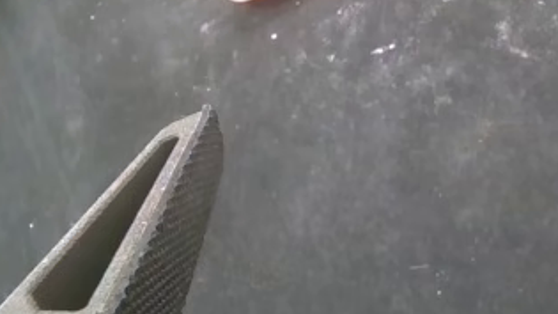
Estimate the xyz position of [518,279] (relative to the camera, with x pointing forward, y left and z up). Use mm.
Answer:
(194, -85, -44)

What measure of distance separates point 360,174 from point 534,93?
0.078 meters

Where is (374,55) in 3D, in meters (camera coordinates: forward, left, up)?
(0.257, -0.043, 0.046)

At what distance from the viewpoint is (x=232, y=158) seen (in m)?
0.280

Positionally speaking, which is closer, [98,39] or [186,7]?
[186,7]

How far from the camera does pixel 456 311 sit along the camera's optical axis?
7.97 inches

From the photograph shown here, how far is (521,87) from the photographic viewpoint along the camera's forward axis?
21.5 cm

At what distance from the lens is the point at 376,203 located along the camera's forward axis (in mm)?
234

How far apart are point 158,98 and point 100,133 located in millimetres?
40

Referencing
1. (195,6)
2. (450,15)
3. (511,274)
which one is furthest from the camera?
(195,6)

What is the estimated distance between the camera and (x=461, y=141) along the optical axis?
22.2 cm

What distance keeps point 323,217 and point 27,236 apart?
6.97 inches

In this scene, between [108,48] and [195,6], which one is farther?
[108,48]

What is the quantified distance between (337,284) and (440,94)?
0.291 ft

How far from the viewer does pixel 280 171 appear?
0.264 metres

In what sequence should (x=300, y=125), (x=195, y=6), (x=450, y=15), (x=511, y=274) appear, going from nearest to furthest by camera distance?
(x=511, y=274), (x=450, y=15), (x=300, y=125), (x=195, y=6)

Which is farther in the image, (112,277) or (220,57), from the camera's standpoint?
(220,57)

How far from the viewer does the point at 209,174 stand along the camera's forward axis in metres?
0.137

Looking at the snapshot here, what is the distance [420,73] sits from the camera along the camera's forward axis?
0.241 m

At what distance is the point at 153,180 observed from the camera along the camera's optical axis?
12.3cm

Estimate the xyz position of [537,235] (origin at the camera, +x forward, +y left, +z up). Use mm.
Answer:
(195, -93, -28)

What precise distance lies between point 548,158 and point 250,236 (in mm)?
131

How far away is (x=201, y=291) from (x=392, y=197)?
0.097 meters
